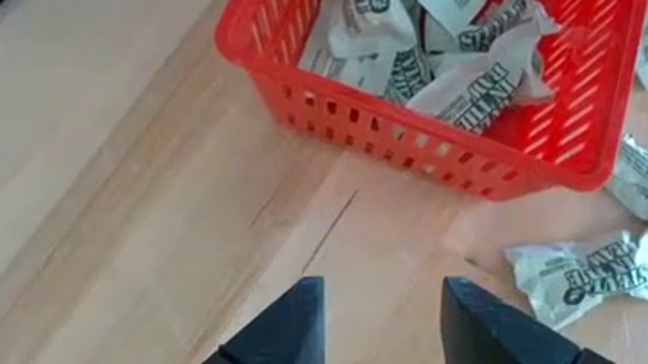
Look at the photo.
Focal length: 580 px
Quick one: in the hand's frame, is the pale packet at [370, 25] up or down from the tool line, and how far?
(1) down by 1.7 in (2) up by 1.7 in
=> 2
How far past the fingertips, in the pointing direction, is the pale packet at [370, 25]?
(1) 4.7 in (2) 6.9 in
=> 1
